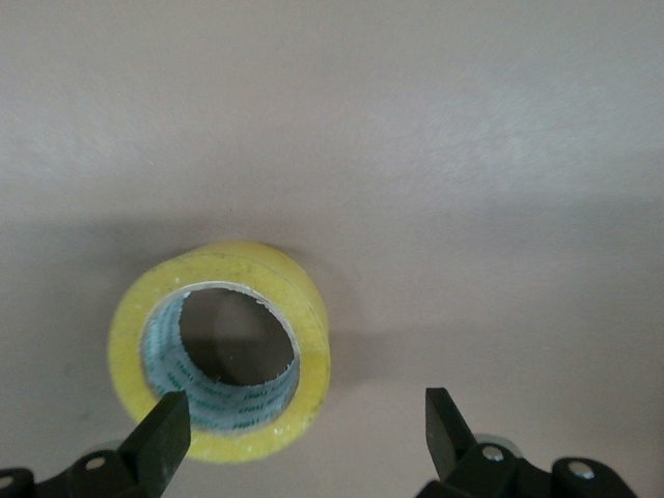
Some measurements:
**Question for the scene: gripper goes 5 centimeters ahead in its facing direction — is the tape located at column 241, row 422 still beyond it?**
nope

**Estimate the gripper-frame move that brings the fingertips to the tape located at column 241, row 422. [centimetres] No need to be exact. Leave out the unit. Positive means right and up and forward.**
(-4, -3, 4)

